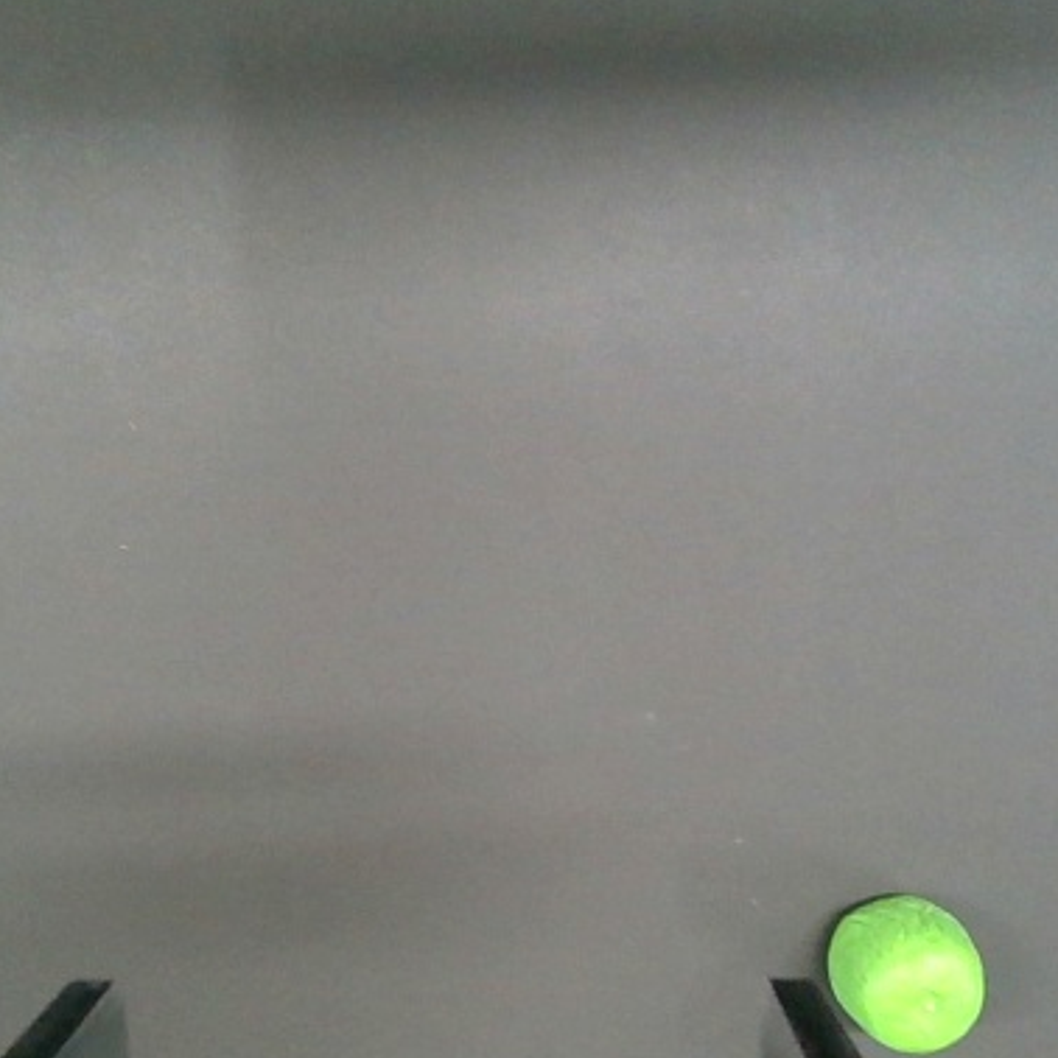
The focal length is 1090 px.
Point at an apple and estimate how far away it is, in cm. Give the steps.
Position in the image: (908, 972)
Opposite edges: (829, 974), (983, 974)
Apparent span = 983 - 829 = 154 px
Actual span ~ 7.5 cm
Depth = focal length * actual span / apparent span = 1090 * 7.5 / 154 = 53.1 cm
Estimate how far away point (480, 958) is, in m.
0.608
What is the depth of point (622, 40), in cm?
52.1
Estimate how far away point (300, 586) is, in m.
0.570
